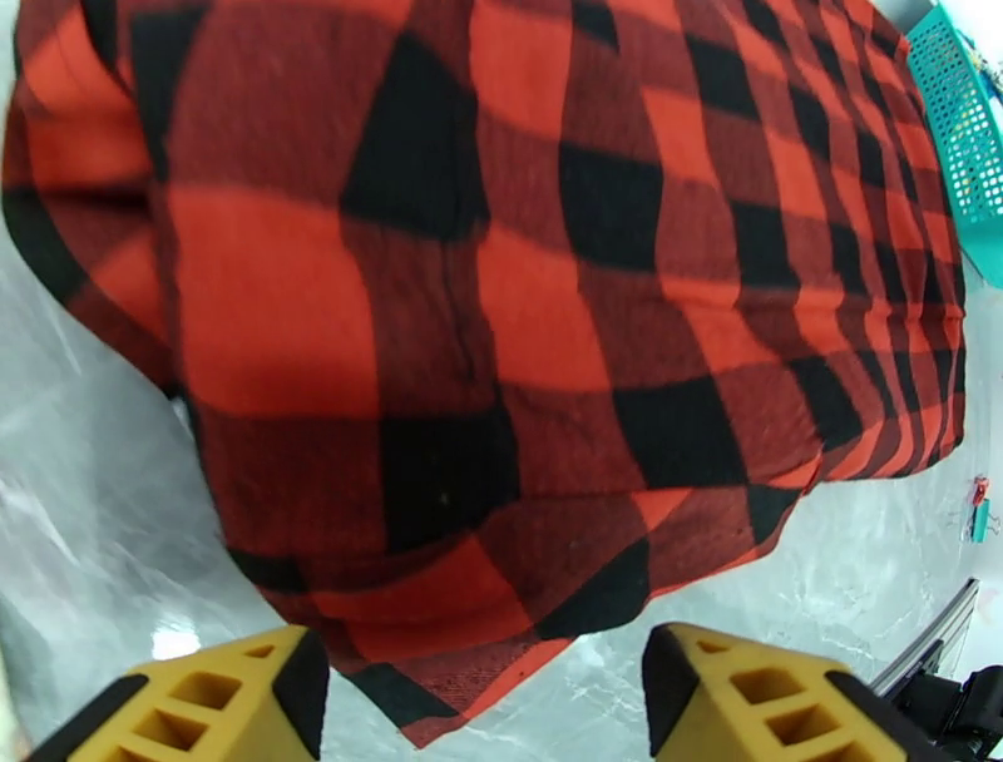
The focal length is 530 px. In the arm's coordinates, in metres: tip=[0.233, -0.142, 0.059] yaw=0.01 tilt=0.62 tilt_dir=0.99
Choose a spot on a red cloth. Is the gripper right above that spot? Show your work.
Red cloth: at (520, 297)
Where the gripper would land: (463, 613)
Offset right in the image ≈ 0.018 m
Offset up in the image ≈ 0.072 m
Image right, in the arm's axes = (cos(yaw), sin(yaw)) = (cos(0.01), sin(0.01)) = (1.000, 0.010)
Image up, in the arm's axes = (-sin(yaw), cos(yaw)) = (-0.010, 1.000)
Move = offset right · image right + offset up · image up = 0.018 · (1.000, 0.010) + 0.072 · (-0.010, 1.000) = (0.017, 0.072) m
New position = tip + move = (0.233, -0.142) + (0.017, 0.072) = (0.250, -0.070) m
Distance to move = √(0.017² + 0.072²) = 0.074 m
Lined up (within 0.02 m)? 0.074 ≥ 0.02, so no
